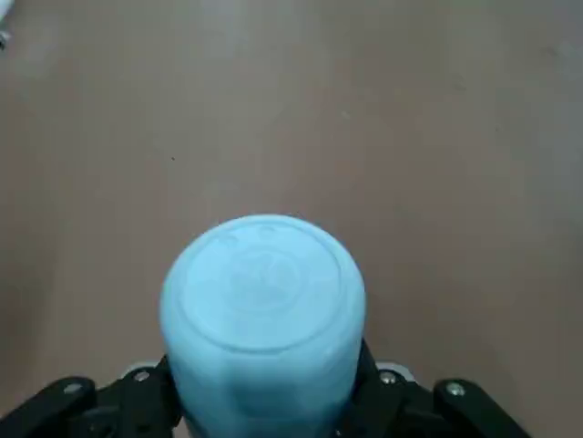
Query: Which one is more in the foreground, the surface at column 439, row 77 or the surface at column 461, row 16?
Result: surface at column 439, row 77
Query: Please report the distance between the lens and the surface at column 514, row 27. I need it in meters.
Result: 0.57
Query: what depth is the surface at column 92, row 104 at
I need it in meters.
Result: 0.46
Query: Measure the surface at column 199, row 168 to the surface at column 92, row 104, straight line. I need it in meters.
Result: 0.19
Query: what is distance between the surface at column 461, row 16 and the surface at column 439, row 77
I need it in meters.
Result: 0.17
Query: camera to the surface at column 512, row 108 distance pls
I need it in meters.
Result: 0.47
